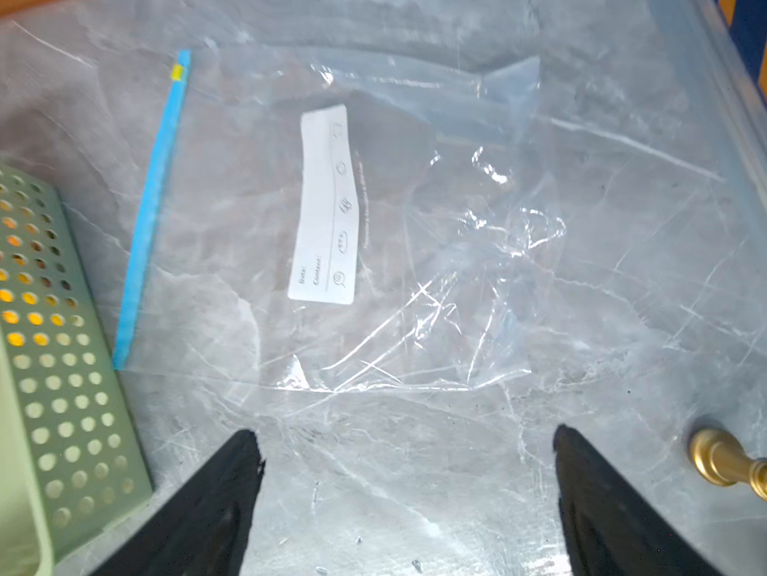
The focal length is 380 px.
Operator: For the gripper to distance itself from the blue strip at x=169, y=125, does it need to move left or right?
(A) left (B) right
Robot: B
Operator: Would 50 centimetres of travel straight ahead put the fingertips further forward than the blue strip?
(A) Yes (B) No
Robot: A
